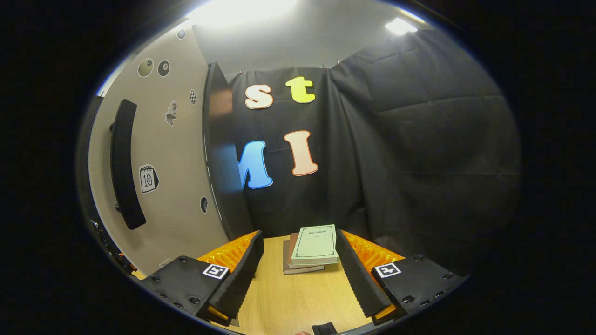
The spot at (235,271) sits 0.067m from the camera.
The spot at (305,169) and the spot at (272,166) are 0.183m apart.
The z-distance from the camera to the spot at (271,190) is 0.799m.
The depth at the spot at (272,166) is 0.798m.
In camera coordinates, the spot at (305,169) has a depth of 0.812m.
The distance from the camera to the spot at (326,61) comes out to 0.846m.
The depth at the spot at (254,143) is 0.788m.
